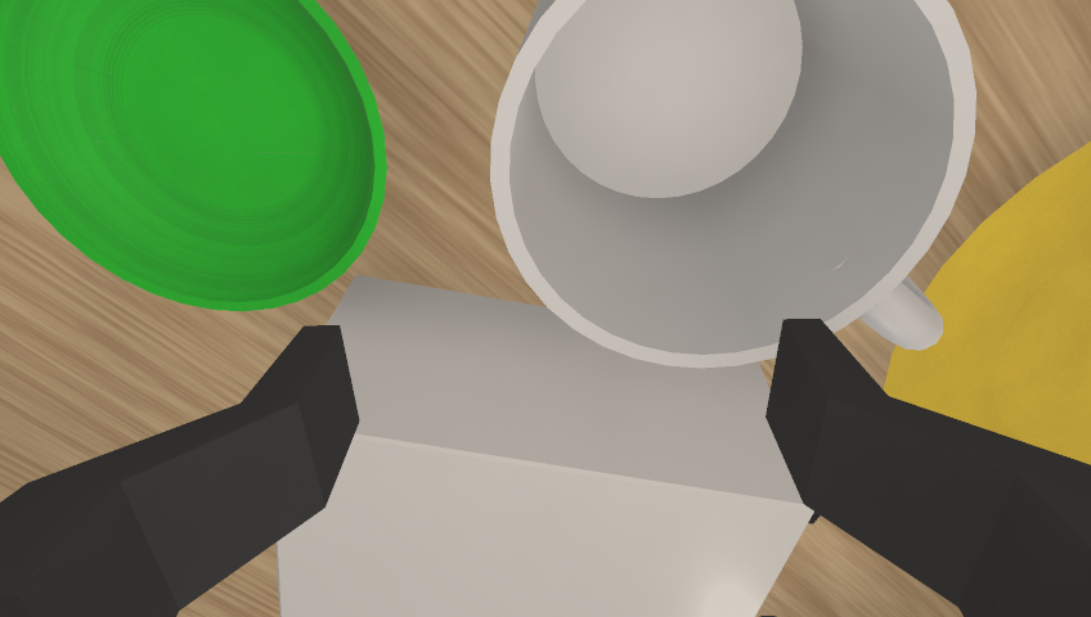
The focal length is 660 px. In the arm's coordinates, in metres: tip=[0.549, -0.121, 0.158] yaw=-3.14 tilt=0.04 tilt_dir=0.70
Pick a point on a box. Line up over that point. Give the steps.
Box: at (537, 473)
Where the gripper would land: (566, 189)
Error right in the image ≈ -0.006 m
Error up in the image ≈ -0.042 m
Image right, in the arm's axes = (cos(yaw), sin(yaw)) = (cos(-3.14), sin(-3.14)) = (-1.000, -0.002)
Image up, in the arm's axes = (-sin(yaw), cos(yaw)) = (0.002, -1.000)
Move = error right × image right + error up × image up = -0.006 × (-1.000, -0.002) + (-0.042) × (0.002, -1.000) = (0.006, 0.042) m
Target = tip + move = (0.549, -0.121) + (0.006, 0.042) = (0.555, -0.079) m
Length of the move = √(0.006² + 0.042²) = 0.042 m
Lined up before moving (within 0.02 m)? 0.042 ≥ 0.02, so no
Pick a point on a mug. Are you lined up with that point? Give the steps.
Mug: at (732, 167)
Where the gripper would land: (566, 189)
Error right in the image ≈ 0.045 m
Error up in the image ≈ 0.007 m
Image right, in the arm's axes = (cos(yaw), sin(yaw)) = (cos(-3.14), sin(-3.14)) = (-1.000, -0.002)
Image up, in the arm's axes = (-sin(yaw), cos(yaw)) = (0.002, -1.000)
Move = error right × image right + error up × image up = 0.045 × (-1.000, -0.002) + 0.007 × (0.002, -1.000) = (-0.045, -0.007) m
Target = tip + move = (0.549, -0.121) + (-0.045, -0.007) = (0.504, -0.128) m
Length of the move = √((-0.045)² + (-0.007)²) = 0.046 m
Lined up (within 0.02 m)? 0.046 ≥ 0.02, so no
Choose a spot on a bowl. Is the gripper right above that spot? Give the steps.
Bowl: at (194, 142)
Where the gripper would land: (566, 189)
Error right in the image ≈ -0.101 m
Error up in the image ≈ 0.015 m
Image right, in the arm's axes = (cos(yaw), sin(yaw)) = (cos(-3.14), sin(-3.14)) = (-1.000, -0.002)
Image up, in the arm's axes = (-sin(yaw), cos(yaw)) = (0.002, -1.000)
Move = error right × image right + error up × image up = -0.101 × (-1.000, -0.002) + 0.015 × (0.002, -1.000) = (0.101, -0.015) m
Target = tip + move = (0.549, -0.121) + (0.101, -0.015) = (0.650, -0.136) m
Length of the move = √(0.101² + (-0.015)²) = 0.102 m
Lined up (within 0.02 m)? 0.102 ≥ 0.02, so no
